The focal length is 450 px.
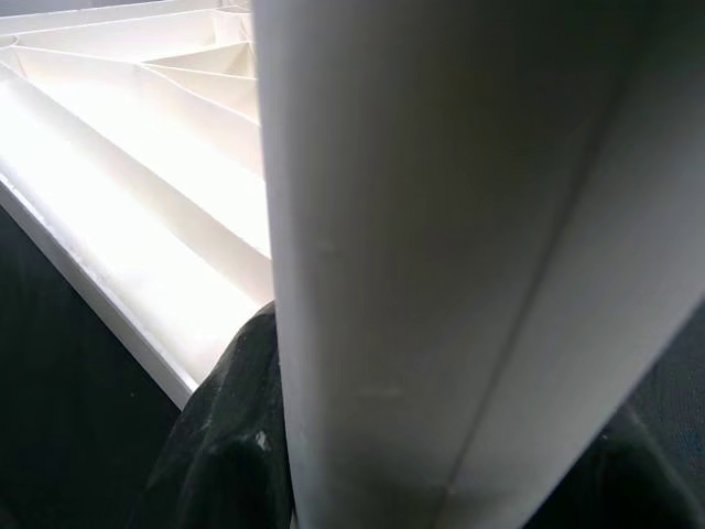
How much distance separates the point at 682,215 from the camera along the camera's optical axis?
0.160 feet

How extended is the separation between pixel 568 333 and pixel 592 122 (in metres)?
0.03

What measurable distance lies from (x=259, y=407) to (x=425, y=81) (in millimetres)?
44

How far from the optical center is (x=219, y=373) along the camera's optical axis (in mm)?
65

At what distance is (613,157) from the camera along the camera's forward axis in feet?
0.15

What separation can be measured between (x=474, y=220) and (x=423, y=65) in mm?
16

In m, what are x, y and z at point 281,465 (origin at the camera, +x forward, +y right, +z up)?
(0.058, -0.009, -0.027)

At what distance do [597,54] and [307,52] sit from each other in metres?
0.03

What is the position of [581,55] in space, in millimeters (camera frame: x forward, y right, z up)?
(39, 20, 18)

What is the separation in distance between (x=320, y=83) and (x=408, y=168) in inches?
0.49

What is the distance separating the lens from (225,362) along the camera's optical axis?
0.222 ft

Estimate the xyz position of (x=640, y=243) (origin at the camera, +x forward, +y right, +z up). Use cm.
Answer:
(5.0, 3.3, 0.2)

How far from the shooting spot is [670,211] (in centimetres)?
4.8

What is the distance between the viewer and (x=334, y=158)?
0.160ft

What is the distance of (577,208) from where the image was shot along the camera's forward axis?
0.154 ft

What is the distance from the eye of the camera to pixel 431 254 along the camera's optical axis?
5.0 cm

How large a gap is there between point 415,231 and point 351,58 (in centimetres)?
1.9

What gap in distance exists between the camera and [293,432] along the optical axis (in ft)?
0.20
